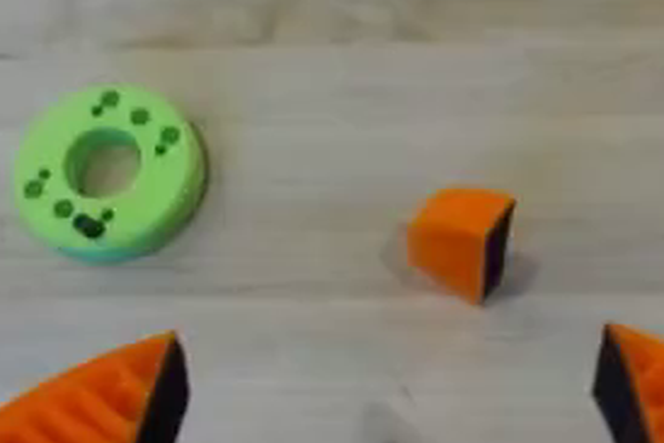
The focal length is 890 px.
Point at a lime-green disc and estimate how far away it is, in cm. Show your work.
Pixel: (112, 226)
Edge pixels: (15, 173), (204, 173)
Size in the image = 204 - 15 = 189 px
Real size: about 9.1 cm
Depth = focal length * real size / size in the image = 890 * 9.1 / 189 = 42.9 cm
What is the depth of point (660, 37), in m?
0.445
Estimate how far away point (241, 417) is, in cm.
39.9
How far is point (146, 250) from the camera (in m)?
0.422
